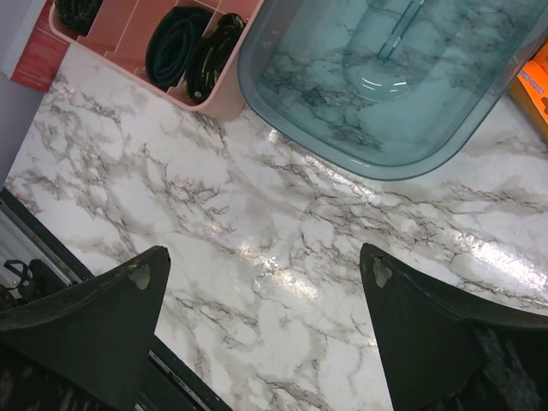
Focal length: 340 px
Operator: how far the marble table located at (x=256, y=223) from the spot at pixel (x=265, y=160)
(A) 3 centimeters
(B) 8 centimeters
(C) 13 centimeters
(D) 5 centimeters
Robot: B
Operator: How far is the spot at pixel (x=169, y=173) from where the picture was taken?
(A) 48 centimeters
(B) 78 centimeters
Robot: A
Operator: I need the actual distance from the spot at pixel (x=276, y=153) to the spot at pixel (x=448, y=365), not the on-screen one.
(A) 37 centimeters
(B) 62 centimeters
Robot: A
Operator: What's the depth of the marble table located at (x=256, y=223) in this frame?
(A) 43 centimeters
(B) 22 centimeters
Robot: A
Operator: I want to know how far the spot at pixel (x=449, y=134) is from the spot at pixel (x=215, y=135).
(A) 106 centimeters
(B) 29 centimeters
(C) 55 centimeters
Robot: B
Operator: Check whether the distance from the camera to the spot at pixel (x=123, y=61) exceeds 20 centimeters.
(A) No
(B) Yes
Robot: B
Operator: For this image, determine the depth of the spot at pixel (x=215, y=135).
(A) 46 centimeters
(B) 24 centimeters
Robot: A
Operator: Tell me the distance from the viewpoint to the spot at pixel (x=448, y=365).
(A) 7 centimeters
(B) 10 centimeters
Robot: A
